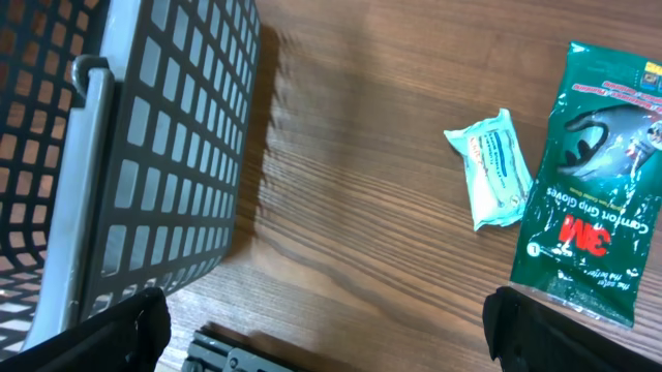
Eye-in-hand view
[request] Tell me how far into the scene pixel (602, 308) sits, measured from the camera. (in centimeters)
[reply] 34.5 cm, roughly.
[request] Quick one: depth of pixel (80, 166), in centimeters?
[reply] Approximately 15.8 cm.
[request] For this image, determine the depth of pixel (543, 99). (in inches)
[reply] Estimated at 15.7 in.
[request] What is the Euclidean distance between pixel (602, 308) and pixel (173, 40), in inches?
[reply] Around 18.1 in.
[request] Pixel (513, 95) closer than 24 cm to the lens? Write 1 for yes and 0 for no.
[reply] 0
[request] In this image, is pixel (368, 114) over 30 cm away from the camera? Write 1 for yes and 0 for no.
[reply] 1
